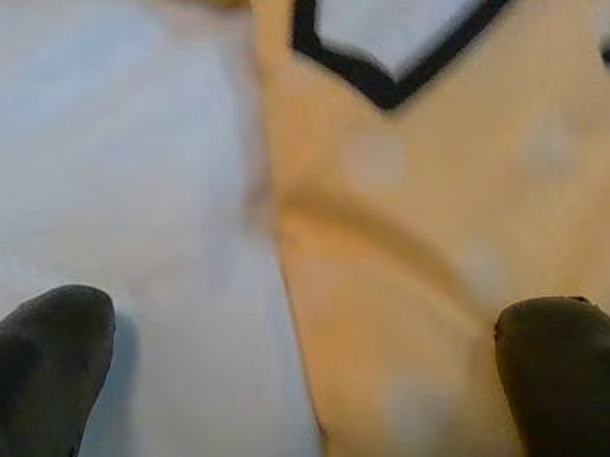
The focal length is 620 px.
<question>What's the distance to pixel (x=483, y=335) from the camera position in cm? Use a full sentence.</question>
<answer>Looking through the camera, pixel (x=483, y=335) is about 10.4 cm away.</answer>
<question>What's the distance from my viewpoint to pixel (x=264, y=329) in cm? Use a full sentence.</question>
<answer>Along the camera's viewing axis, pixel (x=264, y=329) is 10.9 cm out.</answer>
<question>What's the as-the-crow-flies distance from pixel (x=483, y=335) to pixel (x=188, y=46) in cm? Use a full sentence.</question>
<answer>The distance from pixel (x=483, y=335) to pixel (x=188, y=46) is 9.2 cm.</answer>
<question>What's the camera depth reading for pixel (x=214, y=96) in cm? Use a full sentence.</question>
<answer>The photo places pixel (x=214, y=96) at a depth of 13.7 cm.</answer>
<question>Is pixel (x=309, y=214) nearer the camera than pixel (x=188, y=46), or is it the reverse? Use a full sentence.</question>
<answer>Checking pixel (x=309, y=214) against pixel (x=188, y=46), the one with less depth is pixel (x=309, y=214).</answer>
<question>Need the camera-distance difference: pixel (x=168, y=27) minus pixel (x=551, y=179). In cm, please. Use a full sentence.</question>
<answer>The depth gap between pixel (x=551, y=179) and the farther pixel (x=168, y=27) is 3.2 cm.</answer>
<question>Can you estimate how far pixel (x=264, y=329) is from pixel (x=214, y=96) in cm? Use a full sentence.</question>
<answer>The real-world distance between pixel (x=214, y=96) and pixel (x=264, y=329) is approximately 5.6 cm.</answer>
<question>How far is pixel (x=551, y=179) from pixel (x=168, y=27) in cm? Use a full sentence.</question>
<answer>From pixel (x=551, y=179) to pixel (x=168, y=27) it is 9.2 cm.</answer>
